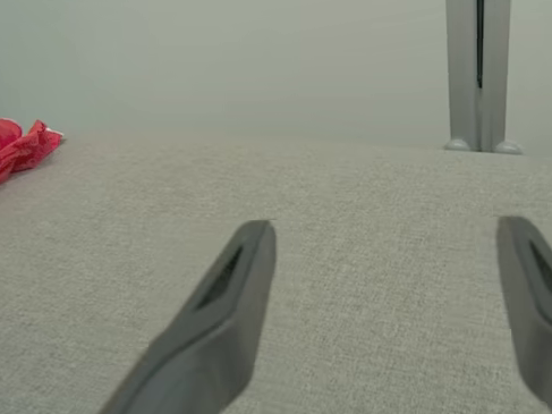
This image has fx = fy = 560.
Prompt: More than 20 inches between the camera and the spot at (x=293, y=53)? Format: JSON
Response: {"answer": true}

Prompt: depth from camera for the spot at (x=298, y=169)
Answer in inches. Round it. Format: JSON
Response: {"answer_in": 18}

Prompt: Of the spot at (x=130, y=213) and the spot at (x=100, y=16), which is a longer way from the camera? Format: JSON
Response: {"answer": "spot at (x=100, y=16)"}

Prompt: What's the z-distance of the spot at (x=163, y=106) from the camera (inches)? Round it. Format: JSON
Response: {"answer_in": 38}

Prompt: Depth comparison between the spot at (x=331, y=178) and the spot at (x=262, y=58): which is farther? Format: JSON
Response: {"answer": "spot at (x=262, y=58)"}

